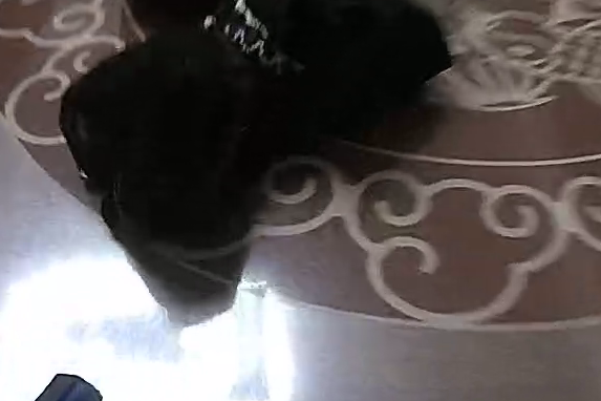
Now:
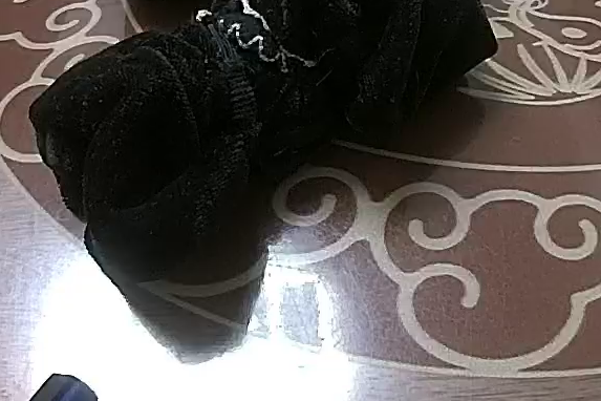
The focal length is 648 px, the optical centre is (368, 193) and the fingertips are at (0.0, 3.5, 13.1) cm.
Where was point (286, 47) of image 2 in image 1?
[283, 53]
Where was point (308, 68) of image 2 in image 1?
[300, 72]
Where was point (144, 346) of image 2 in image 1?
[150, 304]
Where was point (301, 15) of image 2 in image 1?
[296, 27]
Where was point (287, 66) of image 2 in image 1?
[283, 69]
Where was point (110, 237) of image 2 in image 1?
[123, 209]
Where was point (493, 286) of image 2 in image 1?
[447, 256]
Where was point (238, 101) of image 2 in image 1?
[242, 97]
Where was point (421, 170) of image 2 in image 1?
[387, 161]
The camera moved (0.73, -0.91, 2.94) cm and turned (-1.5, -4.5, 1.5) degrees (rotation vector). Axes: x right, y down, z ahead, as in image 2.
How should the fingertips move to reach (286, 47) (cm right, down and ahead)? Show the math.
Match in image 1: (283, 53)
Lens distortion: small
With the camera's turn undone = (283, 53) rotated by (1.5, 4.5, -1.5) degrees = (330, 38)
Shift in x = 330 - 286 = 44 px
Pixels from centre = 330 - 368 = -38 px
Depth = (focal length · move right - pixels from centre · move ahead) / shift = (648 · 0.73 - (-38) · 2.94) / 44 = (473.04 - (-111.72)) / 44 = 584.76 / 44 = 13.3 cm
Right of the camera = (x - centre x) · depth / focal length = (286 - 368) · 13.3 / 648 = -1.7 cm
Down from the camera = (y - centre y) · depth / focal length = (47 - 193) · 13.3 / 648 = -3.0 cm
From the fingertips = (right, down, depth) - fingertips = (-1.7, -3.0, 13.3) - (0.0, 3.5, 13.1) = (-1.7, -6.5, 0.2) cm
If I closed now, would that point be between the fingertips? no
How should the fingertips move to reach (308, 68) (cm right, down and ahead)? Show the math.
Match in image 1: (300, 72)
Lens distortion: small
With the camera's turn undone = (300, 72) rotated by (1.5, 4.5, -1.5) degrees = (348, 56)
Shift in x = 348 - 308 = 40 px
Pixels from centre = 348 - 368 = -20 px
Depth = (focal length · move right - pixels from centre · move ahead) / shift = (648 · 0.73 - (-20) · 2.94) / 40 = (473.04 - (-58.8)) / 40 = 531.84 / 40 = 13.3 cm
Right of the camera = (x - centre x) · depth / focal length = (308 - 368) · 13.3 / 648 = -1.2 cm
Down from the camera = (y - centre y) · depth / focal length = (68 - 193) · 13.3 / 648 = -2.6 cm
From the fingertips = (right, down, depth) - fingertips = (-1.2, -2.6, 13.3) - (0.0, 3.5, 13.1) = (-1.2, -6.1, 0.2) cm
If I closed now, would that point be between the fingertips? no
